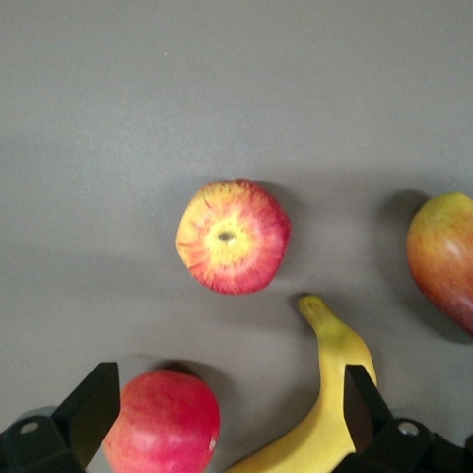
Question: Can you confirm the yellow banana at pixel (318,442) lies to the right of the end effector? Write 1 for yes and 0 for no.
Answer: 1

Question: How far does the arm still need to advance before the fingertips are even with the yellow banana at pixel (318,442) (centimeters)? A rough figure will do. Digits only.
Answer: 9

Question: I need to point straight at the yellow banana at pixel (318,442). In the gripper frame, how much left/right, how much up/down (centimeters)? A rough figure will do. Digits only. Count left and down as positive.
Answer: [-5, 8]

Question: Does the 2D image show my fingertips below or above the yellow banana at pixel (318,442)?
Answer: above

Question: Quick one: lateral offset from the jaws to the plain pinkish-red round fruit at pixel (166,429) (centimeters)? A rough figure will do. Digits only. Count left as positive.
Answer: 5

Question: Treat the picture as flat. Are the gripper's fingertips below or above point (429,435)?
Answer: above

